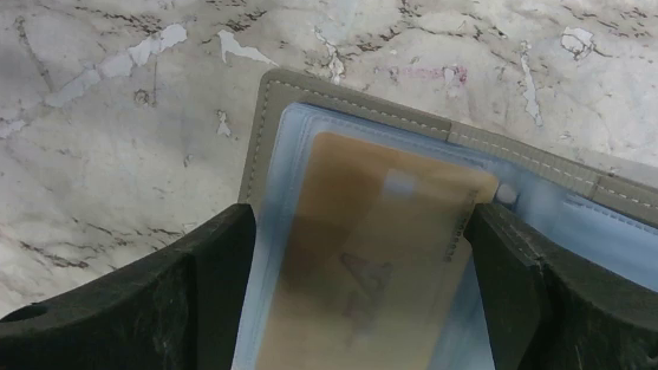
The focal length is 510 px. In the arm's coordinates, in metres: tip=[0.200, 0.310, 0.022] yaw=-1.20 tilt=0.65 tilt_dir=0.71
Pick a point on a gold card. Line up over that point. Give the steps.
Gold card: pixel (378, 251)
Going straight down, the gripper lands at: (364, 214)
Offset right in the picture ≈ 0.004 m
Offset up in the picture ≈ -0.012 m
Picture right, in the arm's axes = (cos(yaw), sin(yaw)) = (cos(-1.20), sin(-1.20)) = (0.362, -0.932)
Picture up, in the arm's axes = (-sin(yaw), cos(yaw)) = (0.932, 0.362)
Move = offset right * picture right + offset up * picture up = 0.004 * (0.362, -0.932) + (-0.012) * (0.932, 0.362) = (-0.010, -0.008) m
Goal = tip + move = (0.200, 0.310) + (-0.010, -0.008) = (0.190, 0.302) m
Length of the move = sqrt((-0.010)^2 + (-0.008)^2) = 0.013 m
Already lined up (within 0.02 m)? 0.013 < 0.02, so yes
